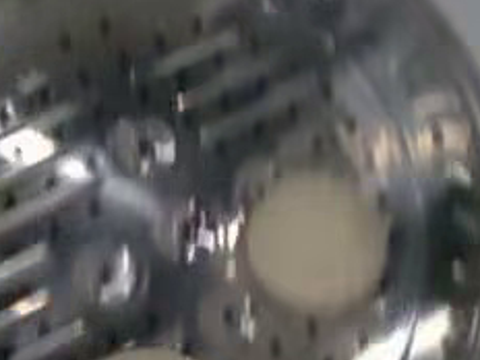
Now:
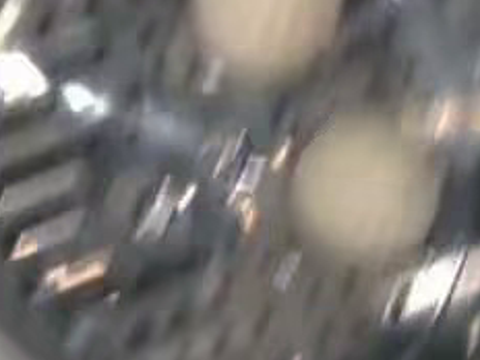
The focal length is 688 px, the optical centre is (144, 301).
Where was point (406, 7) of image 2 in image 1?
[338, 73]
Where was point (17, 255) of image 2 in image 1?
out of view
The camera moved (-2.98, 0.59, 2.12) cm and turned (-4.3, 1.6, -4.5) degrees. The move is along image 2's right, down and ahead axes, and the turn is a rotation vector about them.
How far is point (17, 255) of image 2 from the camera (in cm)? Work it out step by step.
In image 1: out of view, so can't triangulate
Depth ≈ 33.0 cm
